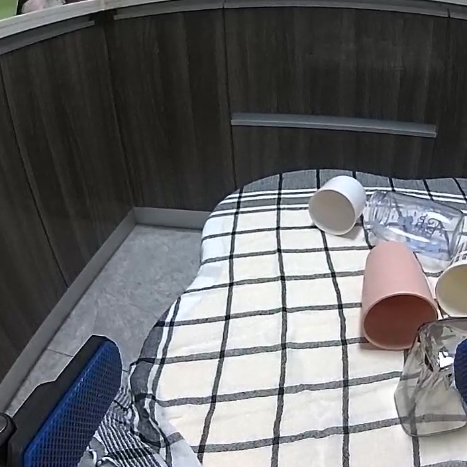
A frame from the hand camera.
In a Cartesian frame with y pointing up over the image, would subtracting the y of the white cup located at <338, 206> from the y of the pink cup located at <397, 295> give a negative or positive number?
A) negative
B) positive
A
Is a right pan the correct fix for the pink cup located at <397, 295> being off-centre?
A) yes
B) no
A
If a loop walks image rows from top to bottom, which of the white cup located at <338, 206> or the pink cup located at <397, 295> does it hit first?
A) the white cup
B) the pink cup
A
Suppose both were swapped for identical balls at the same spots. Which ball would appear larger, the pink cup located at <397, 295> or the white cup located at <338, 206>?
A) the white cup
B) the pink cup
B
